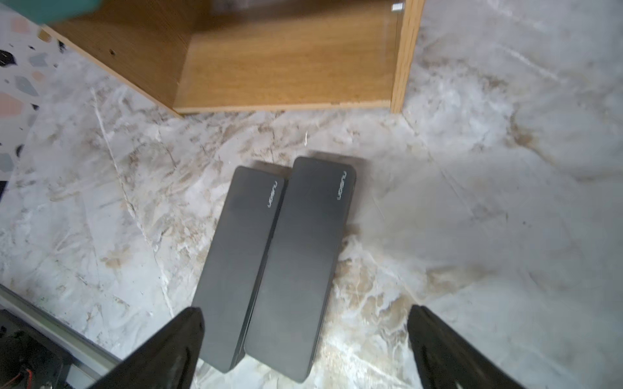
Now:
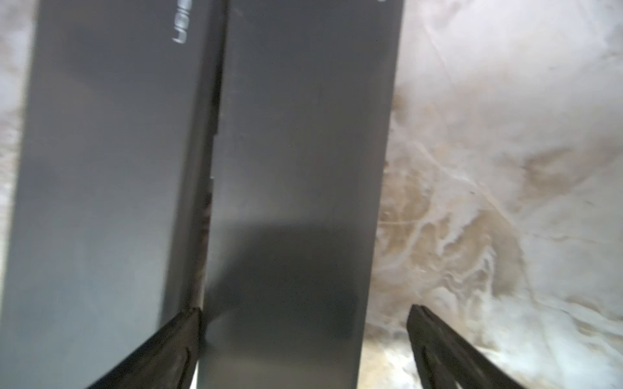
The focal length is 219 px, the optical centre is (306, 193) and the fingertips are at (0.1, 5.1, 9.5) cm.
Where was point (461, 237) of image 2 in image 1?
[389, 307]
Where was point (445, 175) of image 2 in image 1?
[381, 271]
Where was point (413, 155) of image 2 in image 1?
[364, 257]
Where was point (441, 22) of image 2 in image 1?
[380, 196]
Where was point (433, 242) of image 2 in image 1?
[374, 307]
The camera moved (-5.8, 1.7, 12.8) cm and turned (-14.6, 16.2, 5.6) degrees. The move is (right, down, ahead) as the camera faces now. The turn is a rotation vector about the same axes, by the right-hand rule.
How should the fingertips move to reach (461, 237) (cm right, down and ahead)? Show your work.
Same point in image 1: (389, 307)
Lens distortion: small
Corrected for the turn = (389, 307) rotated by (14.6, -16.2, -5.6) degrees = (326, 234)
Parallax in x = 326 − 461 = -135 px
Pixels from centre = 326 − 306 = 20 px
Depth = (focal length × move right − pixels from centre × move ahead) / parallax = (219 × (-5.8) − 20 × 12.8) / (-135) = (-1270.2 − 256) / (-135) = -1526.2 / (-135) = 11.3 cm
Right of the camera ≈ 8.0 cm
Down from the camera ≈ 2.1 cm
From the fingertips = (right, down, depth) − fingertips = (8.0, 2.1, 11.3) − (0.1, 5.1, 9.5) = (7.9, -3.0, 1.8) cm
Would closing now pinch that exact spot? no
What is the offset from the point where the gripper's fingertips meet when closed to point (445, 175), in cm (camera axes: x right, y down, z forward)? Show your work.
Same point in image 1: (381, 271)
Lens distortion: small
Corrected for the turn = (381, 271) rotated by (14.6, -16.2, -5.6) degrees = (318, 206)
Parallax in x = 318 − 445 = -127 px
Pixels from centre = 318 − 306 = 12 px
Depth = (focal length × move right − pixels from centre × move ahead) / parallax = (219 × (-5.8) − 12 × 12.8) / (-127) = (-1270.2 − 153.6) / (-127) = -1423.8 / (-127) = 11.2 cm
Right of the camera = (x − centre x) × depth / focal length = (445 − 306) × 11.2 / 219 = 7.1 cm
Down from the camera = (y − centre y) × depth / focal length = (175 − 193) × 11.2 / 219 = -0.9 cm
From the fingertips = (right, down, depth) − fingertips = (7.1, -0.9, 11.2) − (0.1, 5.1, 9.5) = (7.0, -6.0, 1.7) cm
Would closing now pinch that exact spot? no
